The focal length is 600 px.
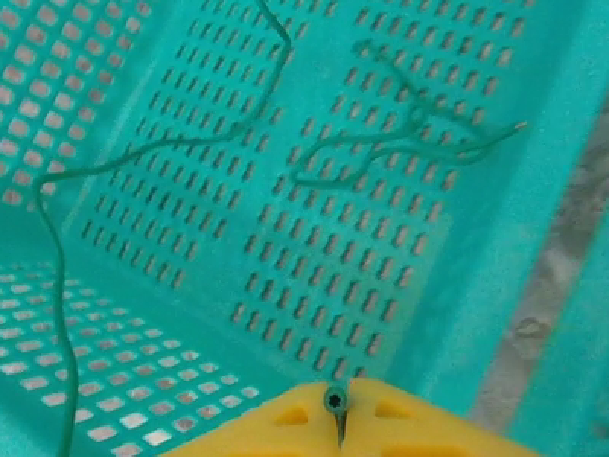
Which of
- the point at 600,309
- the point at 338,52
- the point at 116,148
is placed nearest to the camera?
the point at 600,309

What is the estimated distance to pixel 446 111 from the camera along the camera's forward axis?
254mm

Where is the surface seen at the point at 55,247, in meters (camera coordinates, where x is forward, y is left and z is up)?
(0.307, 0.125, -0.009)

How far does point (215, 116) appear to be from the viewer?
29.9cm

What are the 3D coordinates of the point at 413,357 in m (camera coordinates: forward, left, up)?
(0.235, -0.043, -0.050)

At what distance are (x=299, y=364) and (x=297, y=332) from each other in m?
0.01

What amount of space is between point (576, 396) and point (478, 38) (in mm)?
179

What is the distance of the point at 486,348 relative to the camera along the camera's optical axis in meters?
0.13

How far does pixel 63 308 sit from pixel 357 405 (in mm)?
203

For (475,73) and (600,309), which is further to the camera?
(475,73)

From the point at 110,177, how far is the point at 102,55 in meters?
0.06

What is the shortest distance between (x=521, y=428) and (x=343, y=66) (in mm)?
195

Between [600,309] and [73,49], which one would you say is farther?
[73,49]

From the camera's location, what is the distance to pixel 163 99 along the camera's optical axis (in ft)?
1.03

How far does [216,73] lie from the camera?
0.998 ft

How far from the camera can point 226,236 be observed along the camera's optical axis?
0.28 m

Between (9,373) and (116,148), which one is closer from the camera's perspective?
(9,373)

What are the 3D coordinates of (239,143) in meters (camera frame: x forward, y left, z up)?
(0.290, 0.031, 0.041)

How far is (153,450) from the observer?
182mm

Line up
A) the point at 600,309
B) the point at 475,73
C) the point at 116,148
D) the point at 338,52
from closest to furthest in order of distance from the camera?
the point at 600,309 < the point at 475,73 < the point at 338,52 < the point at 116,148

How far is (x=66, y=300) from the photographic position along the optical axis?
10.43 inches

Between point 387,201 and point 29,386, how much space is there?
0.492 ft

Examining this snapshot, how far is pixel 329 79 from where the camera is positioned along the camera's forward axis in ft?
0.92
